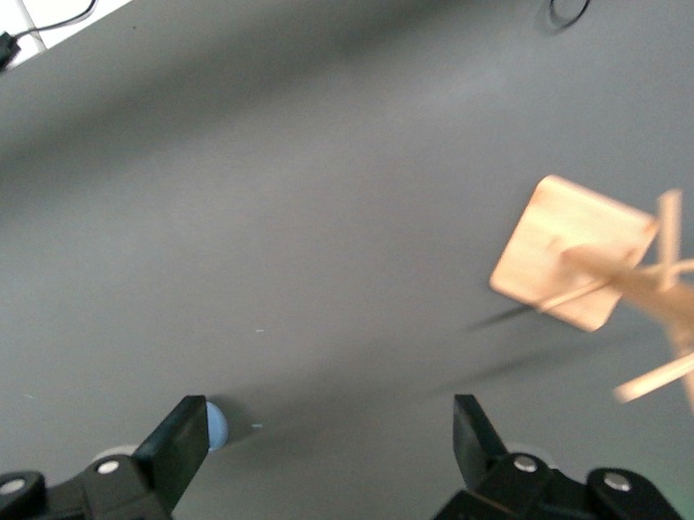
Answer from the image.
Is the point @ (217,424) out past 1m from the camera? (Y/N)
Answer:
N.
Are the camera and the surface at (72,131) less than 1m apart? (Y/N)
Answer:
Y.
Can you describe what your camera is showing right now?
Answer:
A wooden stand with a square base and several pegs is on the right of a plain gray surface, with black gripper fingers along the bottom edge and bits of dark cable at the top.
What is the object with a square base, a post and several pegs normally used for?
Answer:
Hanging mugs or cups
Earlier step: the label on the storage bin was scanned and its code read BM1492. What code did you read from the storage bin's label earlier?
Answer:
The code on the storage bin's label was BM1492.
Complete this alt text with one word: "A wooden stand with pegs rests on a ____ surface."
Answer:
Gray
